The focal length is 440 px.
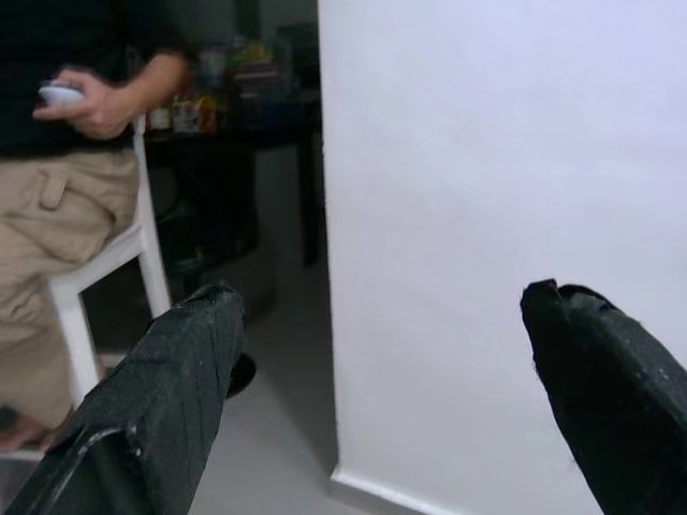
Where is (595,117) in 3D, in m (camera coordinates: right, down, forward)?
(0.311, -0.171, 0.543)

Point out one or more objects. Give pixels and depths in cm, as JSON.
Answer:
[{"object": "person", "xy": [64, 205], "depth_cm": 77.0}]

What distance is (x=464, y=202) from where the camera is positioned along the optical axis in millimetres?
645

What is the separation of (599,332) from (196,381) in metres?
0.07

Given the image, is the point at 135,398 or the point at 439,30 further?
the point at 439,30

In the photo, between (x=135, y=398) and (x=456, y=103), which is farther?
(x=456, y=103)

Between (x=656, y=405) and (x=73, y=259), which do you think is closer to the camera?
(x=656, y=405)

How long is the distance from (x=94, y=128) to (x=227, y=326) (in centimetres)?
84.3

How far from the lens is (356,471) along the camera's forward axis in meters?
0.94

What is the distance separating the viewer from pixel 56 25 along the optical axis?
81.5cm

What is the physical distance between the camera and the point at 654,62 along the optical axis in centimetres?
50.4

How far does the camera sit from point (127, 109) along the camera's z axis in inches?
31.75

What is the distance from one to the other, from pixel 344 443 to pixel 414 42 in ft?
2.53

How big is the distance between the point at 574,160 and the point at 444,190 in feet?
0.57

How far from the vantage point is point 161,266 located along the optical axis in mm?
1040

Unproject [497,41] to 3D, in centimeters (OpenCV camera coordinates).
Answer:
(19.4, -27.3, 55.7)

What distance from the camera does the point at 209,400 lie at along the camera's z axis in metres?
0.08

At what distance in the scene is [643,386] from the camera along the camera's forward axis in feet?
0.21
